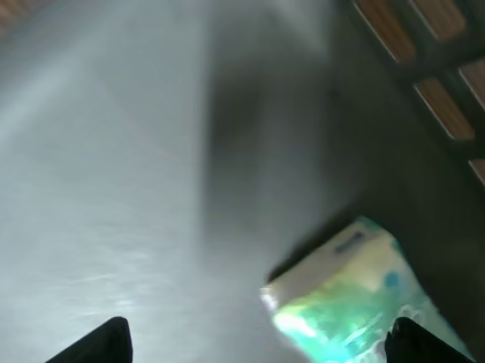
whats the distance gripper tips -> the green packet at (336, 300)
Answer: Around 5.3 cm, I'd say.
